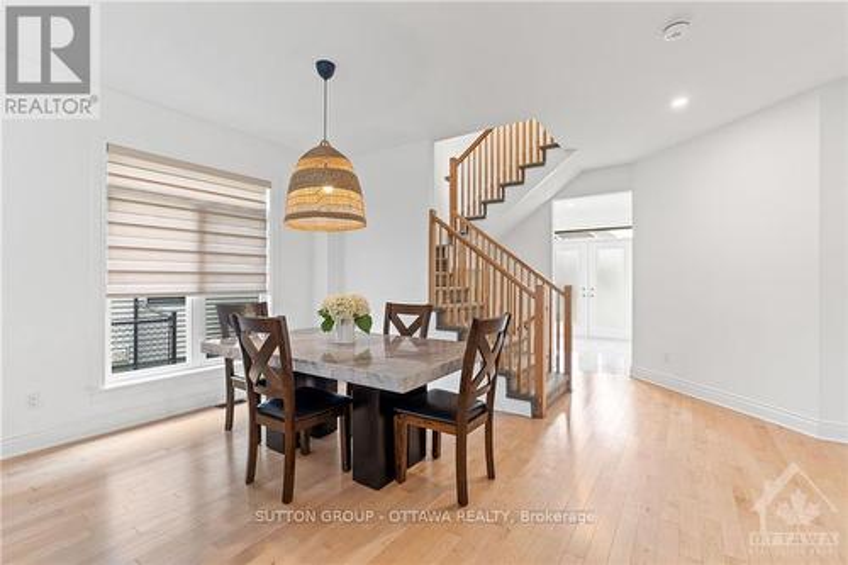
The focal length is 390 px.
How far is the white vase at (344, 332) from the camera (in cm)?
261.5
